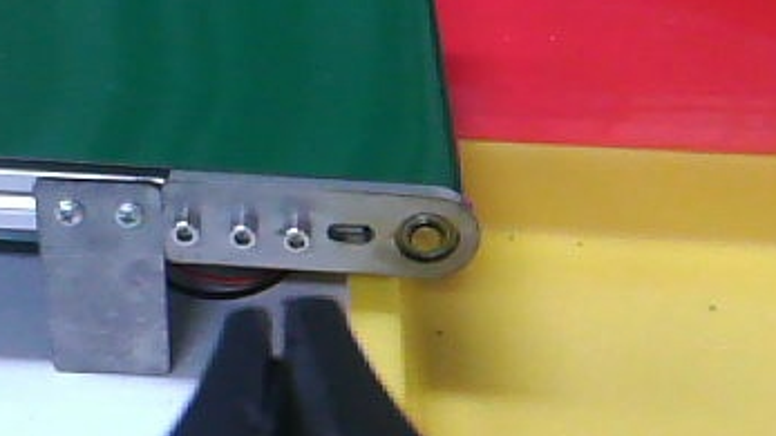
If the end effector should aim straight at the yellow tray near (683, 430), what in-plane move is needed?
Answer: Roughly 11.0 cm right and 12.2 cm down.
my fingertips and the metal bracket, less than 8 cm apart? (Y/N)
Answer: N.
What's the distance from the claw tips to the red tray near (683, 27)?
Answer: Roughly 41.1 cm.
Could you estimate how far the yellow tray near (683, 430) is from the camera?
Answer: Roughly 30.2 cm from the viewpoint.
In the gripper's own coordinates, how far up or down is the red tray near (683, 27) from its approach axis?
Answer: You'd move 7.2 cm down.
